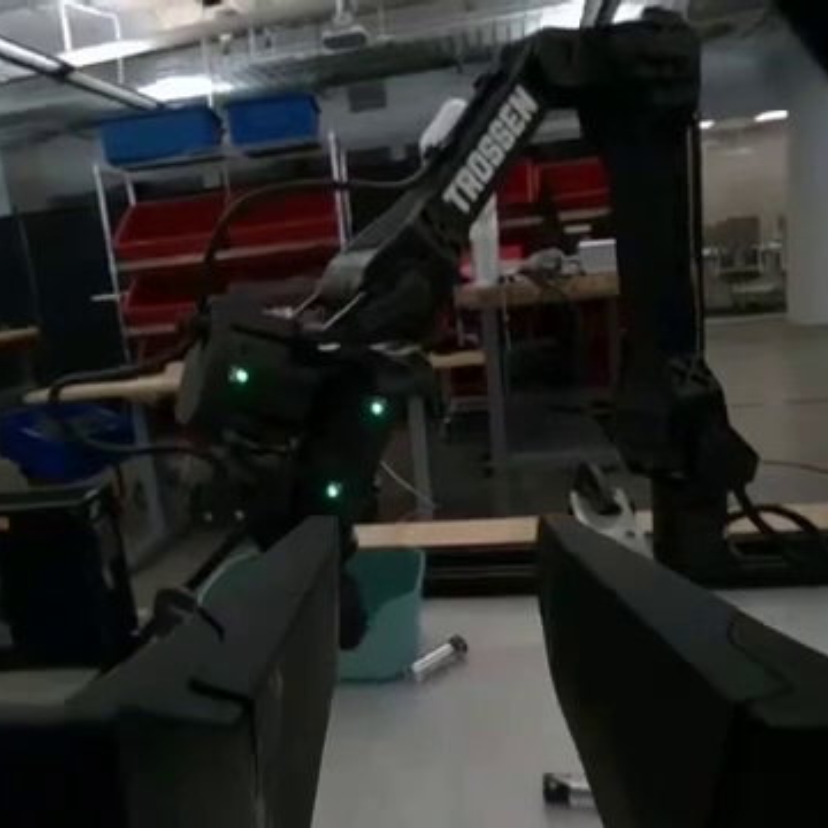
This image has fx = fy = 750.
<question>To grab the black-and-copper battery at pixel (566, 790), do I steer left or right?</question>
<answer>right</answer>
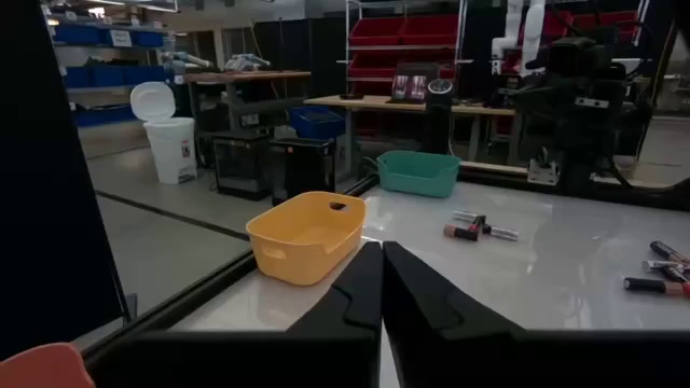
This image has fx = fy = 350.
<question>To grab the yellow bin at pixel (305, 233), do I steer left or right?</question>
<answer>left</answer>
